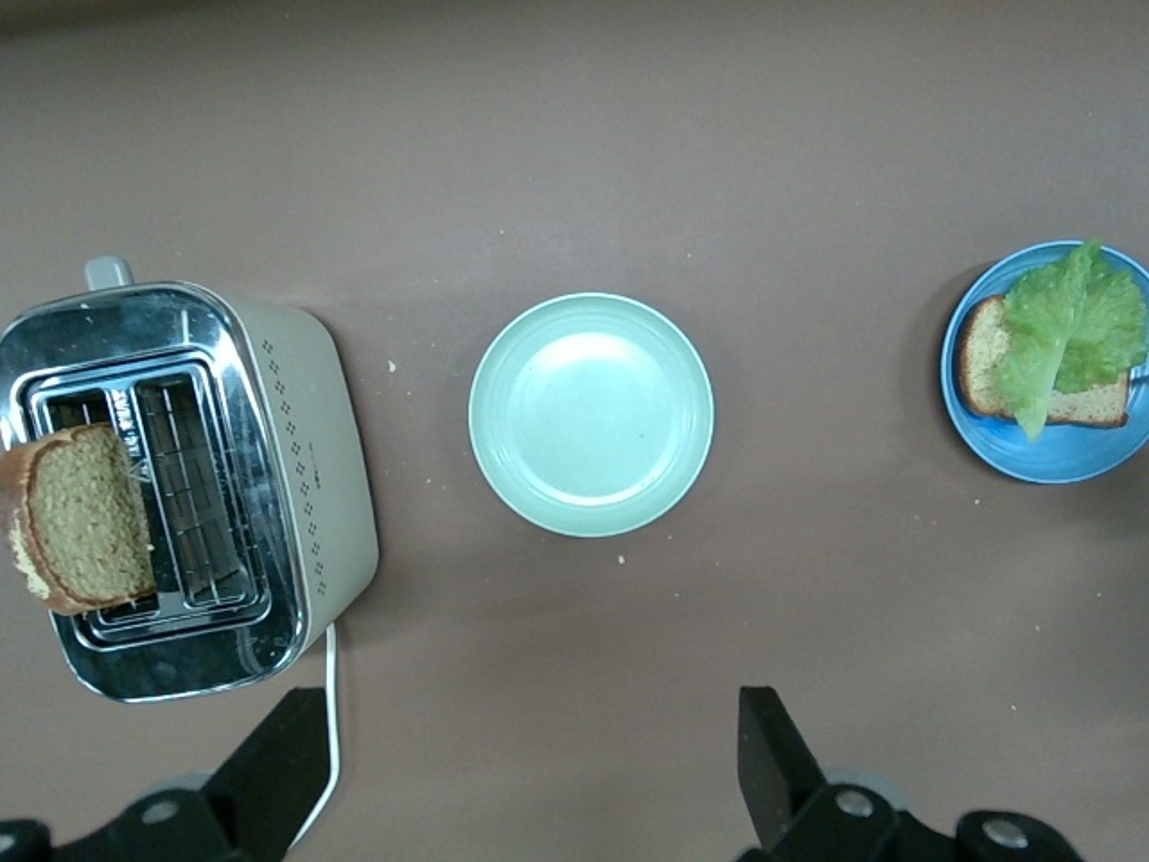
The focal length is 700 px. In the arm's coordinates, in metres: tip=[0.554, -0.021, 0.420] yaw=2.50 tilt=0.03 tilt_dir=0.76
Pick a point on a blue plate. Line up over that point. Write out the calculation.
Blue plate: pixel (593, 403)
Going straight down, the gripper lands at: (570, 452)
Gap right in the picture ≈ 0.019 m
Gap up in the picture ≈ 0.041 m
Picture right, in the arm's axes = (cos(yaw), sin(yaw)) = (cos(2.50), sin(2.50)) = (-0.801, 0.598)
Picture up, in the arm's axes = (-sin(yaw), cos(yaw)) = (-0.598, -0.801)
Move = gap right × picture right + gap up × picture up = 0.019 × (-0.801, 0.598) + 0.041 × (-0.598, -0.801) = (-0.040, -0.021) m
New position = tip + move = (0.554, -0.021) + (-0.040, -0.021) = (0.514, -0.042) m
Distance to move = √((-0.040)² + (-0.021)²) = 0.045 m
Lined up to begin with (within 0.02 m)? 0.045 ≥ 0.02, so no
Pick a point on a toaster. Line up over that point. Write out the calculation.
Toaster: pixel (221, 390)
Going straight down, the gripper lands at: (570, 452)
Gap right in the picture ≈ -0.198 m
Gap up in the picture ≈ 0.066 m
Picture right, in the arm's axes = (cos(yaw), sin(yaw)) = (cos(2.50), sin(2.50)) = (-0.801, 0.598)
Picture up, in the arm's axes = (-sin(yaw), cos(yaw)) = (-0.598, -0.801)
Move = gap right × picture right + gap up × picture up = -0.198 × (-0.801, 0.598) + 0.066 × (-0.598, -0.801) = (0.119, -0.171) m
New position = tip + move = (0.554, -0.021) + (0.119, -0.171) = (0.673, -0.192) m
Distance to move = √(0.119² + (-0.171)²) = 0.208 m
Lined up to begin with (within 0.02 m)? 0.208 ≥ 0.02, so no
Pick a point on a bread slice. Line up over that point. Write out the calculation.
Bread slice: pixel (74, 519)
Going straight down, the gripper lands at: (570, 452)
Gap right in the picture ≈ -0.275 m
Gap up in the picture ≈ -0.003 m
Picture right, in the arm's axes = (cos(yaw), sin(yaw)) = (cos(2.50), sin(2.50)) = (-0.801, 0.598)
Picture up, in the arm's axes = (-sin(yaw), cos(yaw)) = (-0.598, -0.801)
Move = gap right × picture right + gap up × picture up = -0.275 × (-0.801, 0.598) + (-0.003) × (-0.598, -0.801) = (0.222, -0.162) m
New position = tip + move = (0.554, -0.021) + (0.222, -0.162) = (0.776, -0.183) m
Distance to move = √(0.222² + (-0.162)²) = 0.275 m
Lined up to begin with (within 0.02 m)? 0.275 ≥ 0.02, so no
